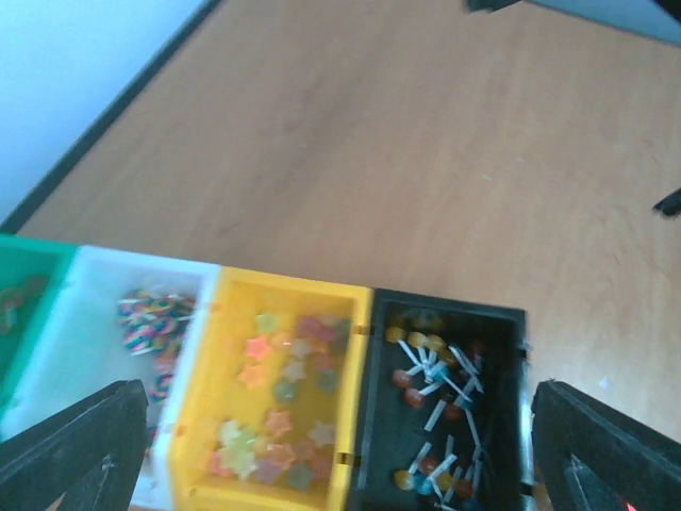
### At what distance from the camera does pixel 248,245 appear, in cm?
I'd say 42.7 centimetres.

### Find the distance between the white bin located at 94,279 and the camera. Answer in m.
Somewhere near 0.332 metres.

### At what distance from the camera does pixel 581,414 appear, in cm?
Around 7.6 centimetres.

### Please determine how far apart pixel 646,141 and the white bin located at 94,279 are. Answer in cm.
Straight line: 59.7 centimetres.

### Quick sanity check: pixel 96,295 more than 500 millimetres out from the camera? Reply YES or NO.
NO.

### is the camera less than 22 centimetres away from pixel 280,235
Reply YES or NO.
NO.

